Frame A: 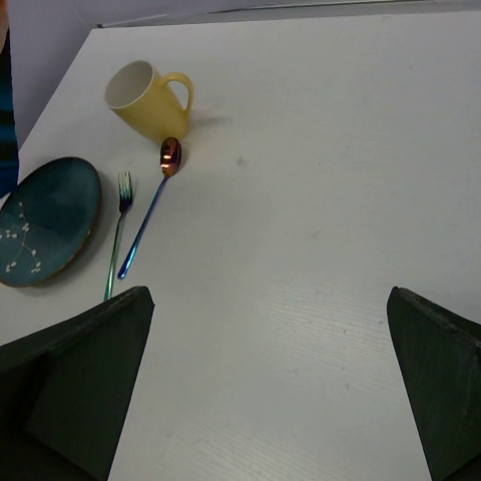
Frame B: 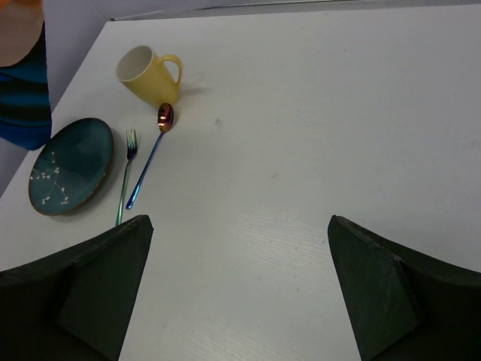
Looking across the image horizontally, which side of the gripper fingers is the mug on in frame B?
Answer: left
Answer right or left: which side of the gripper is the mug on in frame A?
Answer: left
